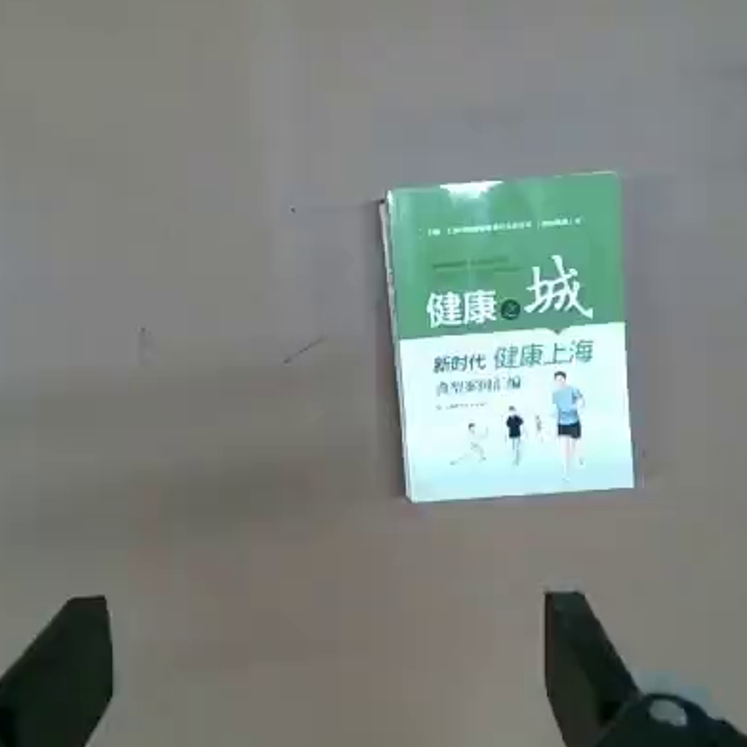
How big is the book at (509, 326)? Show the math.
True size ≈ 23.8 cm
Endpoints: (499, 181), (522, 493)
Size in the image = √((522 − 499)² + (493 − 181)²) = 313 px
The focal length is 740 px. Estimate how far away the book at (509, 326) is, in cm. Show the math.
Depth = focal length × true size ÷ size in the image = 740 × 23.8 ÷ 313 = 56.3 cm
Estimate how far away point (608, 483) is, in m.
0.567
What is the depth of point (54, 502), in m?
0.612
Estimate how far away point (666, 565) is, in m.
0.619
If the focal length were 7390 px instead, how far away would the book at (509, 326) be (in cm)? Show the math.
Depth = focal length × true size ÷ size in the image = 7390 × 23.8 ÷ 313 = 561.9 cm
